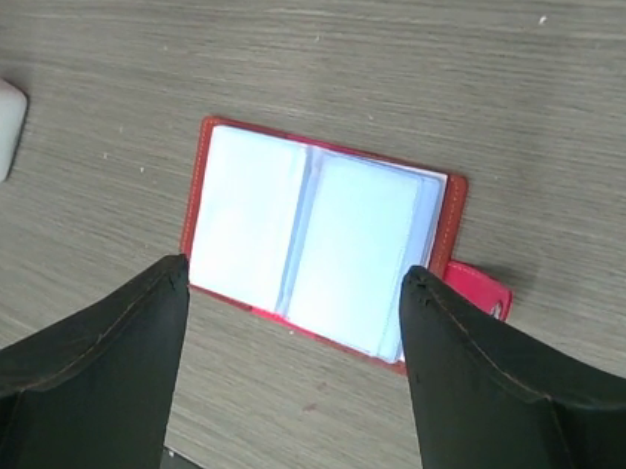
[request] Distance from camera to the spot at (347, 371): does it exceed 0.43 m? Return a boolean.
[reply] False
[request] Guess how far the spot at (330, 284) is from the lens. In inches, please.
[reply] 12.1 in
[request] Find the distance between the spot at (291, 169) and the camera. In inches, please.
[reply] 12.3 in
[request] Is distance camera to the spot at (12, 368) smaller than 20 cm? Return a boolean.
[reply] True
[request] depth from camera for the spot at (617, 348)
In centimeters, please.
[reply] 25.4 cm
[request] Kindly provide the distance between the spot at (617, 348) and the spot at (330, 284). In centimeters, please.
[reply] 13.5 cm
